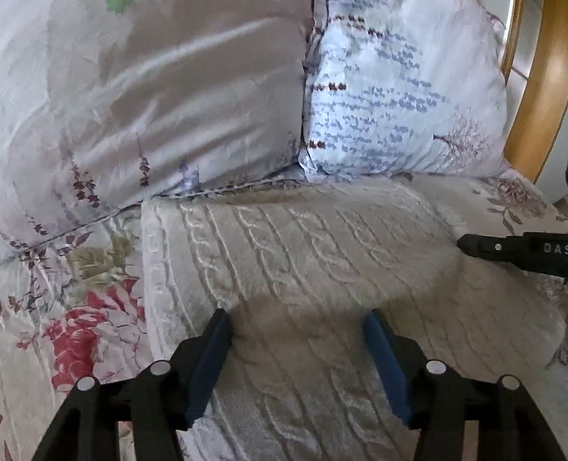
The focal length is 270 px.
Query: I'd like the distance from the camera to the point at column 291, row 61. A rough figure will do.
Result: About 24 centimetres.
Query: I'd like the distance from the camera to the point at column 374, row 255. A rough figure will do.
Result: About 15 centimetres.
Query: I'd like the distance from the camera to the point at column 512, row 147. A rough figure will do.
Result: About 114 centimetres.
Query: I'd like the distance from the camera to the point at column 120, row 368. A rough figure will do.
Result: About 13 centimetres.
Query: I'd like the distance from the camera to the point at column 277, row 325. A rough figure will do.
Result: About 12 centimetres.
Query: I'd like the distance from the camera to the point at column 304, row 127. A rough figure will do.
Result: About 29 centimetres.
